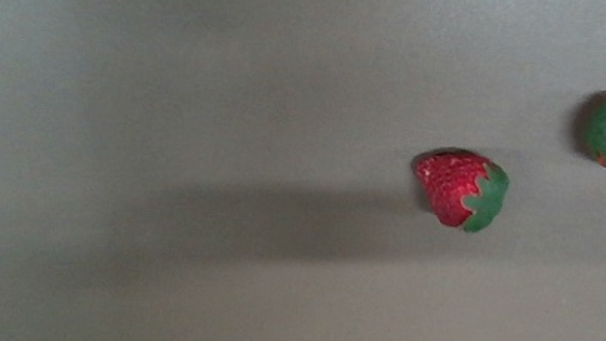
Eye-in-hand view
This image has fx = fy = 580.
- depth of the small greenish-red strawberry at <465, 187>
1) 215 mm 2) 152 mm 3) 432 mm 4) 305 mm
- 1
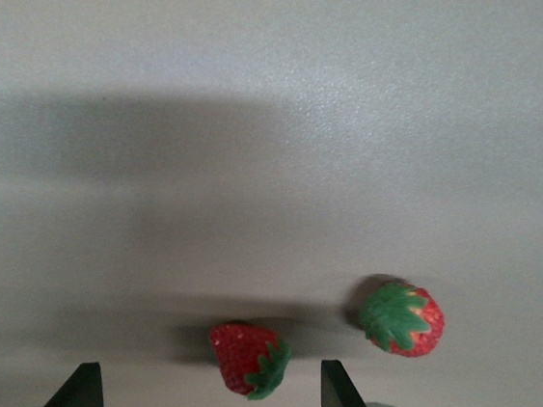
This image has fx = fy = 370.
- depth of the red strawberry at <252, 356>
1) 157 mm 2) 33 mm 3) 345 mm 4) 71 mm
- 1
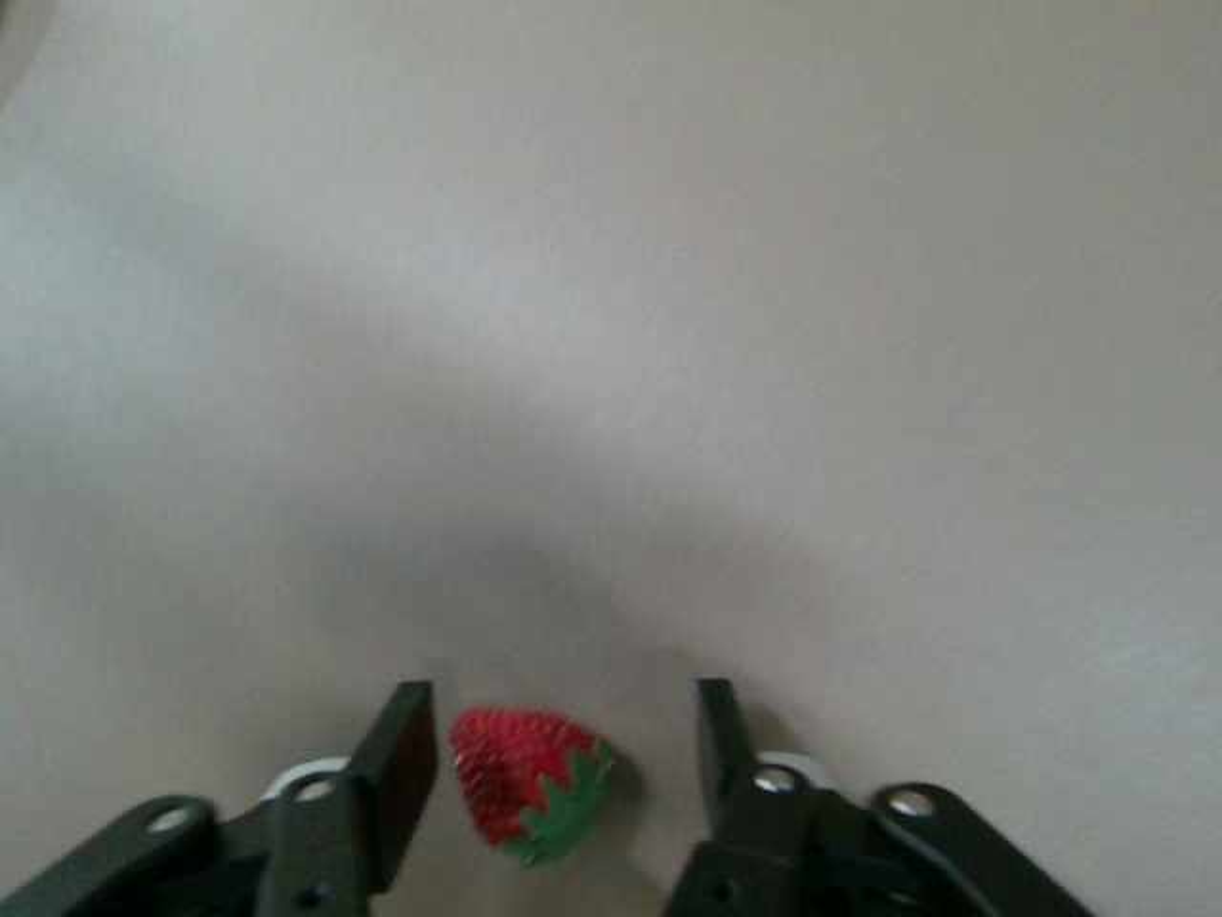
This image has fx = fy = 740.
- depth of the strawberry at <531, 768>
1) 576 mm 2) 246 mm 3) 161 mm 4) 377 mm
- 3
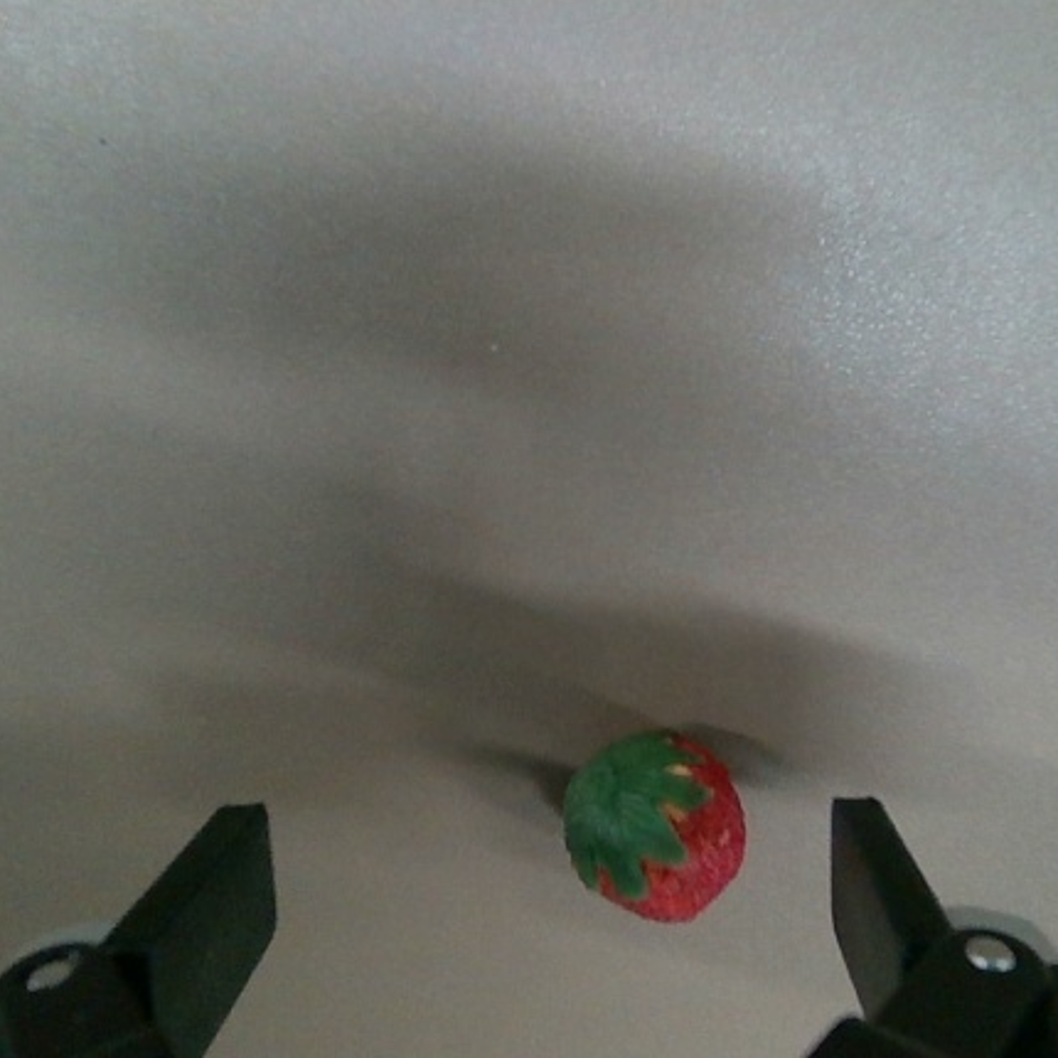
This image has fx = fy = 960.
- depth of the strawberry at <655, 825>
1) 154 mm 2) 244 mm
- 1
